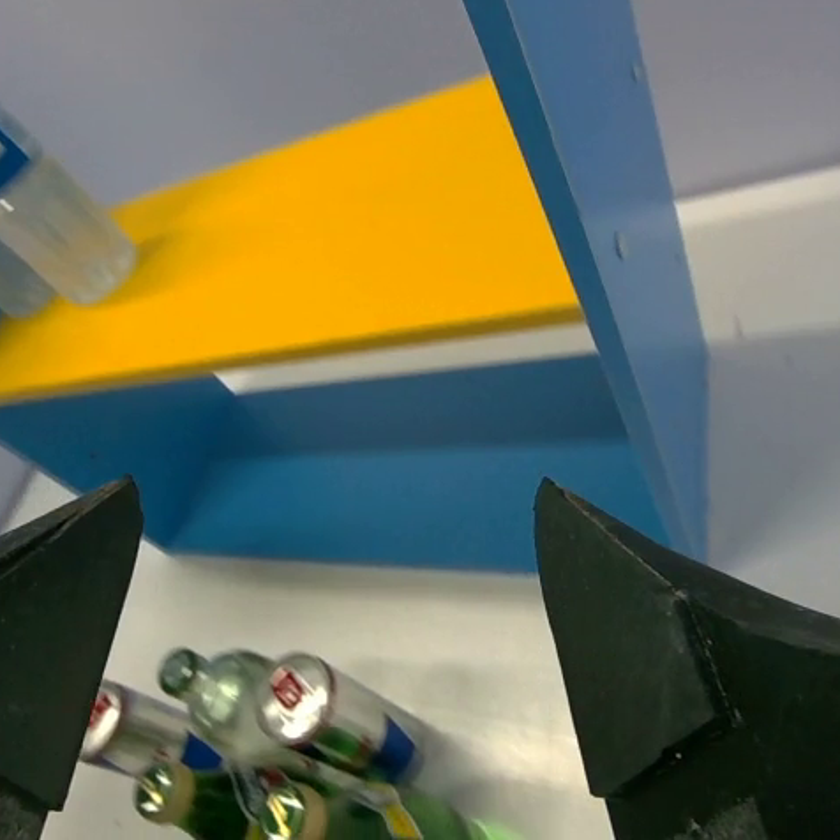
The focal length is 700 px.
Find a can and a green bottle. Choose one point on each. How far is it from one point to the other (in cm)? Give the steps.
Can: pixel (311, 706), depth ≈ 38.7 cm
Green bottle: pixel (196, 803), depth ≈ 35.1 cm
Difference in the image plane ≈ 6.6 cm
Depth difference = 38.7 − 35.1 = 3.6 cm
Total distance = √(difference in the image plane² + depth difference²) = √(6.6² + 3.6²) = 7.5 cm
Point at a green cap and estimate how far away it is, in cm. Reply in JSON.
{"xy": [180, 664], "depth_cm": 40.4}
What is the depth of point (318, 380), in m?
0.750
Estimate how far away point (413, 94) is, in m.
0.640
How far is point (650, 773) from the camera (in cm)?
8.9
